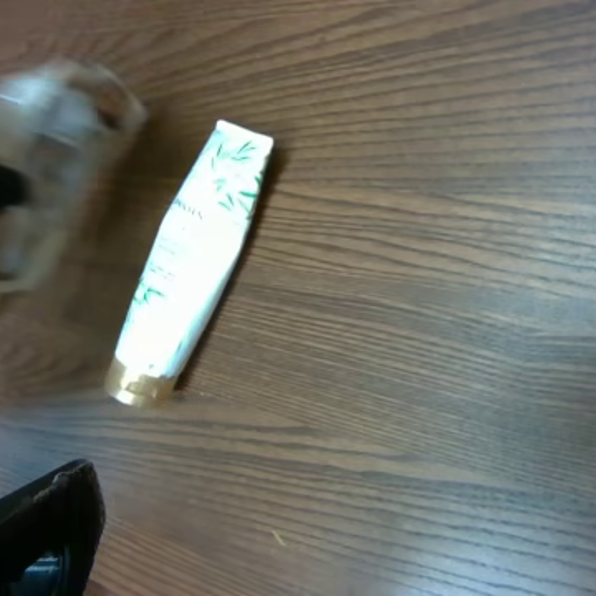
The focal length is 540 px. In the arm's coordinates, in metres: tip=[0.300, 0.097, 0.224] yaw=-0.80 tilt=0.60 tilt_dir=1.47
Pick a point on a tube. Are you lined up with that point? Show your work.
Tube: at (206, 222)
Going straight down, the gripper lands at: (523, 362)
Error right in the image ≈ -0.208 m
Error up in the image ≈ 0.088 m
Image right, in the arm's axes = (cos(yaw), sin(yaw)) = (cos(-0.80), sin(-0.80)) = (0.697, -0.717)
Image up, in the arm's axes = (-sin(yaw), cos(yaw)) = (0.717, 0.697)
Move = error right × image right + error up × image up = -0.208 × (0.697, -0.717) + 0.088 × (0.717, 0.697) = (-0.082, 0.210) m
New position = tip + move = (0.300, 0.097) + (-0.082, 0.210) = (0.218, 0.307) m
Distance to move = √((-0.082)² + 0.210²) = 0.225 m
Lined up (within 0.02 m)? 0.225 ≥ 0.02, so no
